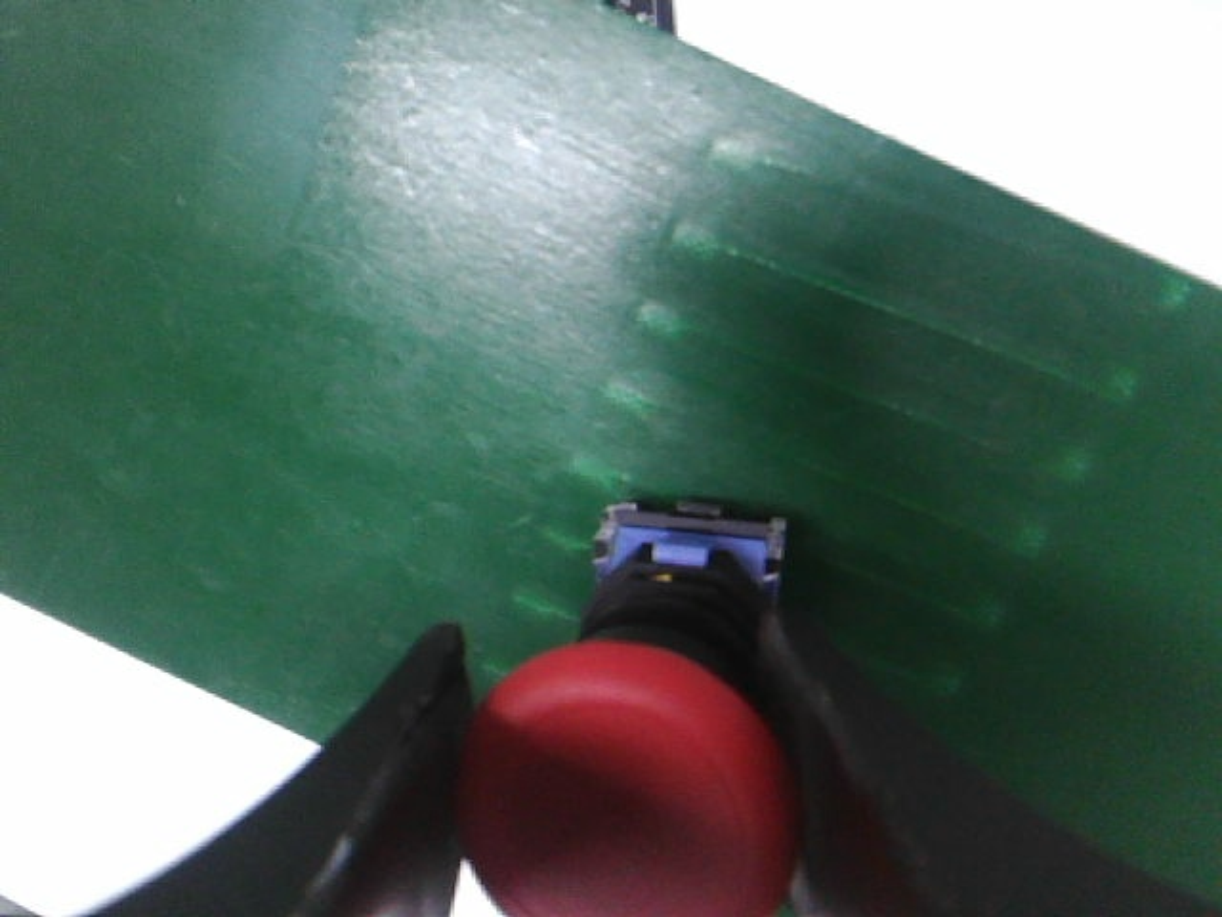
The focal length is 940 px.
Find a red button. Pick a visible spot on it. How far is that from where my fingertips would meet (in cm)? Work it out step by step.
Where the fingertips would meet: pixel (629, 694), depth ≈ 11.7 cm
Red button: pixel (625, 788), depth ≈ 8.9 cm
Ahead = object depth − fingertip depth = 8.9 − 11.7 = -2.8 cm
Right of the fingertips ≈ -0.1 cm
Down from the fingertips ≈ 0.1 cm
Straight-line distance = √(ahead² + right² + down²) = √((-2.8)² + (-0.1)² + 0.1²) = 2.8 cm
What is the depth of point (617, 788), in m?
0.089
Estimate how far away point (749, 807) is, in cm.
8.6
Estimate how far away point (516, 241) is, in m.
0.164
